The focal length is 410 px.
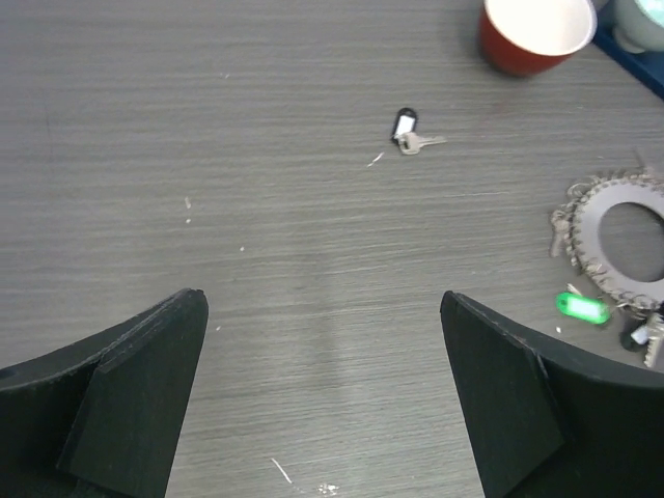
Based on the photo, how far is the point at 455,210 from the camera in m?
0.402

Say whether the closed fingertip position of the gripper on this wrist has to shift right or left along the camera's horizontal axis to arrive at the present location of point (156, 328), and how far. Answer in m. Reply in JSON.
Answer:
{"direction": "left", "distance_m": 0.043}

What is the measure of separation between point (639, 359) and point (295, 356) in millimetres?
325

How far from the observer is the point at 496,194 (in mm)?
413

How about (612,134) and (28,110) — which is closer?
(28,110)

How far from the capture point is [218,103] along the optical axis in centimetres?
40.3

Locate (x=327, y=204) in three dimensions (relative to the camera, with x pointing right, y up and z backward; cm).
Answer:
(-0.5, 4.4, -38.6)

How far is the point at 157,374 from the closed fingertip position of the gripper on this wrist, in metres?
0.062

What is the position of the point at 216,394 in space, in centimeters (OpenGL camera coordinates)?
(-9.4, -11.6, -32.8)

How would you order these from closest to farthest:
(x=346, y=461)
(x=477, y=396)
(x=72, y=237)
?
(x=477, y=396) < (x=346, y=461) < (x=72, y=237)

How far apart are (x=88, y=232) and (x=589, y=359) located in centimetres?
37.9

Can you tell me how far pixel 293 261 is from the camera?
0.367 meters

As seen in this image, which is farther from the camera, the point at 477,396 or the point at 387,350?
the point at 387,350

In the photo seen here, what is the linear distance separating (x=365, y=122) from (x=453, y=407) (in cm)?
28.3

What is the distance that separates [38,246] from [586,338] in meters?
0.499

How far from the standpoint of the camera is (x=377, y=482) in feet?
1.063

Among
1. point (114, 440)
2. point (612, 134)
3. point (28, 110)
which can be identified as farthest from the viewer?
point (612, 134)

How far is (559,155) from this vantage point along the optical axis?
1.432 ft

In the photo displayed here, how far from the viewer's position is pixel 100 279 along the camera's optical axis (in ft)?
1.122

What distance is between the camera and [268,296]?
355 mm

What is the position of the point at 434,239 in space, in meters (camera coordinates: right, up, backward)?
(0.097, 0.012, -0.390)

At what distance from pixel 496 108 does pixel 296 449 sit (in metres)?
0.396

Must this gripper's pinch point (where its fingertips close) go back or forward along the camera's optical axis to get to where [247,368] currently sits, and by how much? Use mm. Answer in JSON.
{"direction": "forward", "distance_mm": 187}

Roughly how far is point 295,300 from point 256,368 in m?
0.065

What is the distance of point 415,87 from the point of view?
0.437 m

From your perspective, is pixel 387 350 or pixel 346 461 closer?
pixel 346 461

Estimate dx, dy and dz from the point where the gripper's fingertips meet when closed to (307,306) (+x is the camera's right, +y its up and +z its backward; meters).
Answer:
(-0.019, -0.030, -0.208)
